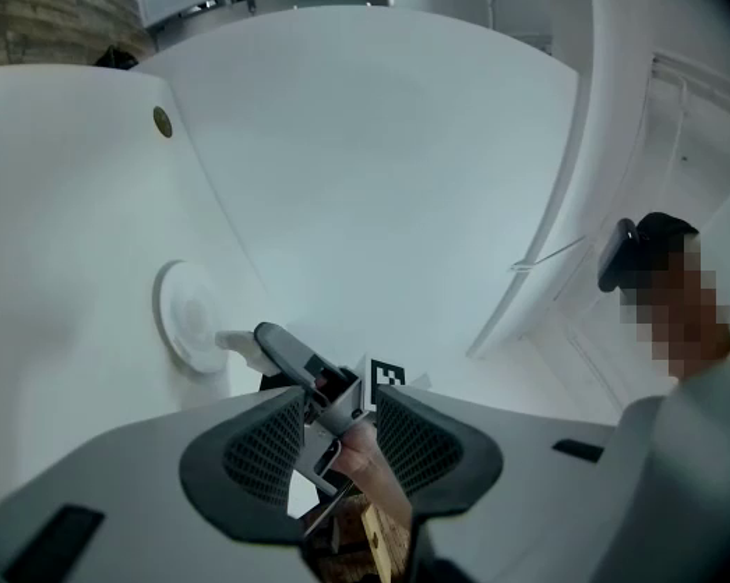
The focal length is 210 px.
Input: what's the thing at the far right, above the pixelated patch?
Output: It's a dark object, black on top, that looks like it's worn on or held at the end of an arm.
Input: please estimate depth for the plate seen at (187, 321)
[meters] Answer in JSON.
Output: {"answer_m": 0.222}
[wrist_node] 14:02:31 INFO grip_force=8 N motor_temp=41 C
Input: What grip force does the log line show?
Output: 8 N
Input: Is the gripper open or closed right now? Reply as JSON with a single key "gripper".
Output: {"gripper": "open"}
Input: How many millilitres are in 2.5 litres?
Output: 2500 mL
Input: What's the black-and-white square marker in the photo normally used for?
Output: It's normally used so a camera can track position and orientation.
